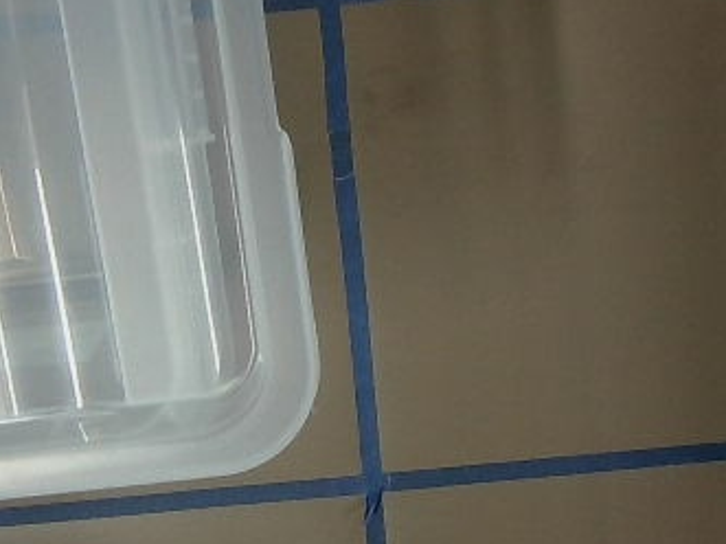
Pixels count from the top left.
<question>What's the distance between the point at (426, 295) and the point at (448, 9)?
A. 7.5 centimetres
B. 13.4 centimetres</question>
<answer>B. 13.4 centimetres</answer>
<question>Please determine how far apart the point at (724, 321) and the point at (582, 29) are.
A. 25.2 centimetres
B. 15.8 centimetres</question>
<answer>B. 15.8 centimetres</answer>
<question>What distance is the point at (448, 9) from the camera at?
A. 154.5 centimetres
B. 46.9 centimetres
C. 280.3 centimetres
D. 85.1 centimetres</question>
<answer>B. 46.9 centimetres</answer>
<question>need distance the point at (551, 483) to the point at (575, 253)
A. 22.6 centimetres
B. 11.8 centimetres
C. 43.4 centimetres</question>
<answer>B. 11.8 centimetres</answer>
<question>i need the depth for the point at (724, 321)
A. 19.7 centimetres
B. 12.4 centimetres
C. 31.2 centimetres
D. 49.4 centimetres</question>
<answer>D. 49.4 centimetres</answer>
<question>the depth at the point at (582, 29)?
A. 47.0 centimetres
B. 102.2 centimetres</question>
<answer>A. 47.0 centimetres</answer>
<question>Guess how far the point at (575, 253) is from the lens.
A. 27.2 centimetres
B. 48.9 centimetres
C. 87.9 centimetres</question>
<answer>B. 48.9 centimetres</answer>
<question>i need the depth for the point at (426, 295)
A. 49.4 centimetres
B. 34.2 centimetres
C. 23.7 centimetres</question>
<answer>A. 49.4 centimetres</answer>
